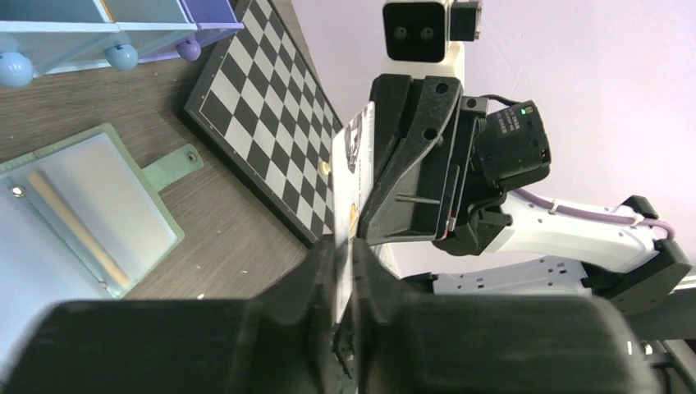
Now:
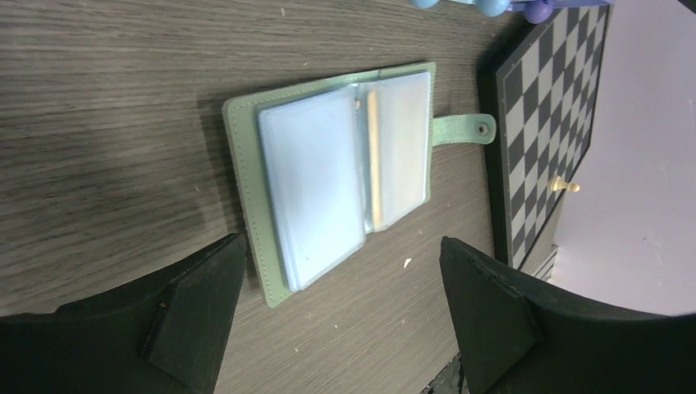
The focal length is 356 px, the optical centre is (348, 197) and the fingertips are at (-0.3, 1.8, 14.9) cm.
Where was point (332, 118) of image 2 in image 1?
out of view
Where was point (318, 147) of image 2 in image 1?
out of view
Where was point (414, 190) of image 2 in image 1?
[155, 237]
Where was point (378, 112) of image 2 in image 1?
[53, 188]
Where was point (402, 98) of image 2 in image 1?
[81, 166]
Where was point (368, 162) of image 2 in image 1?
[72, 235]
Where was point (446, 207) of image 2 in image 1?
[216, 234]
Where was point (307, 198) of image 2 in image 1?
out of view
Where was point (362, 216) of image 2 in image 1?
[98, 284]
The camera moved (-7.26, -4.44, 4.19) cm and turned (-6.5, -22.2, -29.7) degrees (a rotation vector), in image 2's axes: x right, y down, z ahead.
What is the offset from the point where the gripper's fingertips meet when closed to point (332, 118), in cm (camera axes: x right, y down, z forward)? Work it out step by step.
In image 1: out of view, so can't triangulate
Depth: about 17.2 cm
Right of the camera = (x - centre x) * depth / focal length = (332 - 348) * 17.2 / 356 = -0.8 cm
Down from the camera = (y - centre y) * depth / focal length = (118 - 197) * 17.2 / 356 = -3.8 cm
From the fingertips = (right, down, depth) - fingertips = (-0.8, -3.8, 17.2) - (-0.3, 1.8, 14.9) = (-0.5, -5.6, 2.3) cm
Would the fingertips close on that exact spot? no
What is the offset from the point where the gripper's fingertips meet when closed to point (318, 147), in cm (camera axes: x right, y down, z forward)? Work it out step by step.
In image 1: out of view, so can't triangulate
Depth: about 17.1 cm
Right of the camera = (x - centre x) * depth / focal length = (318 - 348) * 17.1 / 356 = -1.4 cm
Down from the camera = (y - centre y) * depth / focal length = (147 - 197) * 17.1 / 356 = -2.4 cm
From the fingertips = (right, down, depth) - fingertips = (-1.4, -2.4, 17.1) - (-0.3, 1.8, 14.9) = (-1.1, -4.2, 2.2) cm
Would the fingertips close on that exact spot? no
